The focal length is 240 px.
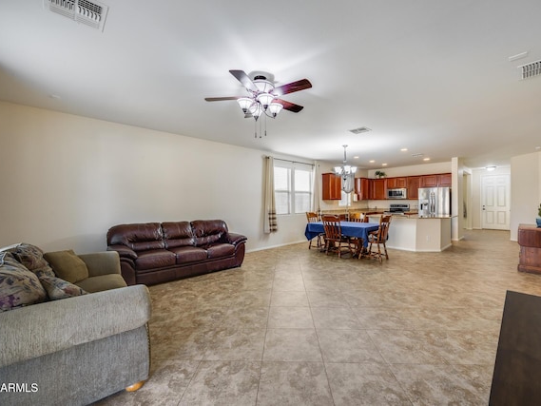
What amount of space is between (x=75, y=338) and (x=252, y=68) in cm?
254

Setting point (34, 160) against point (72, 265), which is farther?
point (34, 160)

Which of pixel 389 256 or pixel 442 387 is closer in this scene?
pixel 442 387

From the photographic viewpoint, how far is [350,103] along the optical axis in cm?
317

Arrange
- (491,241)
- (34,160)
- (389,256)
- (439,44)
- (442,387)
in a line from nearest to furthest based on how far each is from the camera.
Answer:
(442,387)
(439,44)
(34,160)
(389,256)
(491,241)

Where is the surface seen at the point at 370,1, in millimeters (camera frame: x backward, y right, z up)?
(-1586, 676, 1358)

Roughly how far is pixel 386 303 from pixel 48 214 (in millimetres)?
4940

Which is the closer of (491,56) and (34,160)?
(491,56)

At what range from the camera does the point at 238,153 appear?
5.82m

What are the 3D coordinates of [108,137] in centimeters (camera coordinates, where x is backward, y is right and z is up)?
(-411, -275, 112)

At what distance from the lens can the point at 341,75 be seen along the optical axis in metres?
2.49

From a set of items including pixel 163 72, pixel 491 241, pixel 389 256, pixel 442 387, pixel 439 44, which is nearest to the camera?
pixel 442 387

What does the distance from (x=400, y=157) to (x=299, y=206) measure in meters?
3.35

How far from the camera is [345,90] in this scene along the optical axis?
282 centimetres

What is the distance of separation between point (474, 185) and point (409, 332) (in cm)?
1052

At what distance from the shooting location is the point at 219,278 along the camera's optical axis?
403 cm

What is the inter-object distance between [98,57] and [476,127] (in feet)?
18.5

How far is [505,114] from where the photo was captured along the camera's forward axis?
3.54m

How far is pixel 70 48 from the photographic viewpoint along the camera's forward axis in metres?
2.15

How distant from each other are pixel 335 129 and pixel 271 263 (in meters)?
2.91

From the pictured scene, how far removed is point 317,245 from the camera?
21.0 feet

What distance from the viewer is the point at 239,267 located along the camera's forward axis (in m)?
4.65

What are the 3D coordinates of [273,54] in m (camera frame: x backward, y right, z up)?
(-2.16, 0.03, 1.35)
